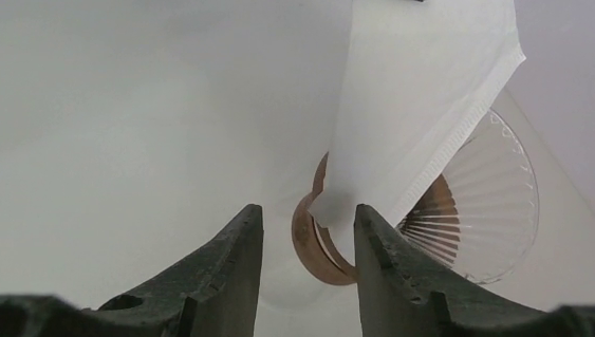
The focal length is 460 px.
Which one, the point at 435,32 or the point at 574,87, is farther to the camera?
the point at 574,87

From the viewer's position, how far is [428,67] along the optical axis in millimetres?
144

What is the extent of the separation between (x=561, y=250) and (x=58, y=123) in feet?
1.889

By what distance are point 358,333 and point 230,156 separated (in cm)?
18.6

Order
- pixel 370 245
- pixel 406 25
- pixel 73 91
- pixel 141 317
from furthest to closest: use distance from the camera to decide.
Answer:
pixel 73 91 → pixel 406 25 → pixel 370 245 → pixel 141 317

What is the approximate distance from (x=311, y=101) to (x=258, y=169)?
0.102 m

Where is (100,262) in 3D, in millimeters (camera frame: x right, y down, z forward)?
(-134, 64, 316)

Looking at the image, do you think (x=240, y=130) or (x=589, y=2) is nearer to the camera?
(x=240, y=130)

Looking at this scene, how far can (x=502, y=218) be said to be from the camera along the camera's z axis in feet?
0.786

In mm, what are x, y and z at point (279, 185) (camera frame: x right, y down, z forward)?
(-16, 15, 407)

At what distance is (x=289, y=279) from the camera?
376 mm

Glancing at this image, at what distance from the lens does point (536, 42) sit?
0.593m

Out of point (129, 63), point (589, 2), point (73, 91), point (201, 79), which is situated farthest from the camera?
point (589, 2)

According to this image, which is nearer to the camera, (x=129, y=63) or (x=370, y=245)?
(x=370, y=245)

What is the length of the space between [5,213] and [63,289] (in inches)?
2.46

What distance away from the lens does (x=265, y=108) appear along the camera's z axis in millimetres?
431

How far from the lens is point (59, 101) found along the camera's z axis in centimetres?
34.4

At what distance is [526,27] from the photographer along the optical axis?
0.594 m

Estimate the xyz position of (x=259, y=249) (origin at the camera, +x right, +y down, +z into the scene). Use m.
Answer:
(-0.011, 0.023, 0.132)

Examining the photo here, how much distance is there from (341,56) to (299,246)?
0.279m

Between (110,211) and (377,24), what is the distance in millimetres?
267

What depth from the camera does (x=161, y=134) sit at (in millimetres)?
372

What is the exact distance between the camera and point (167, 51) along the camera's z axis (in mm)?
405
